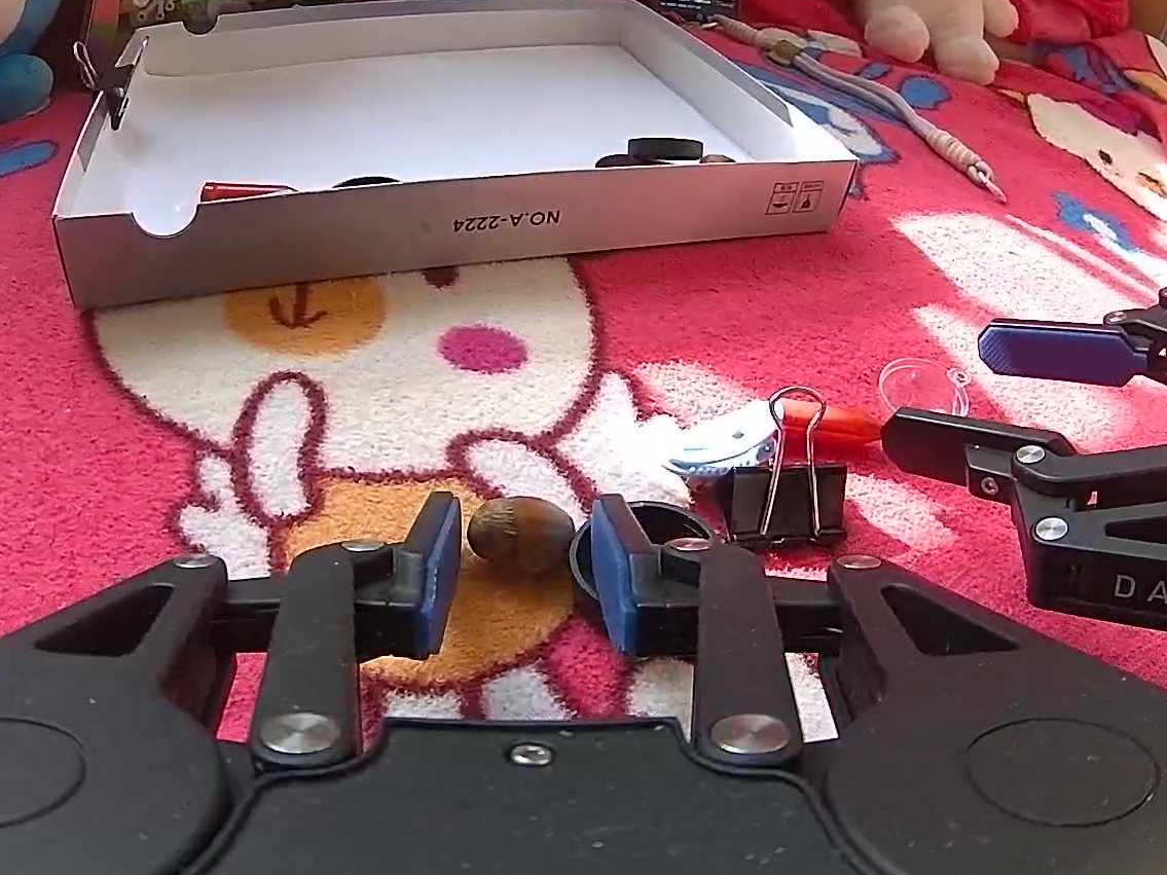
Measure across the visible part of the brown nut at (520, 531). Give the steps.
True span ≈ 1.8 cm
Opposite edges: (513, 574), (526, 497)
Apparent span = sqrt((526 - 513)^2 + (574 - 497)^2) = 78 px
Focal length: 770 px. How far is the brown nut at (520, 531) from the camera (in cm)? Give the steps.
Depth = focal length * true span / apparent span = 770 * 1.8 / 78 = 17.8 cm
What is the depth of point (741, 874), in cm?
4.3
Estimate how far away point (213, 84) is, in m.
0.371
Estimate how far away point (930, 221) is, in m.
0.321
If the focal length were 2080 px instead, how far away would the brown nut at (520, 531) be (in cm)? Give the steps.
Depth = focal length * true span / apparent span = 2080 * 1.8 / 78 = 48.0 cm
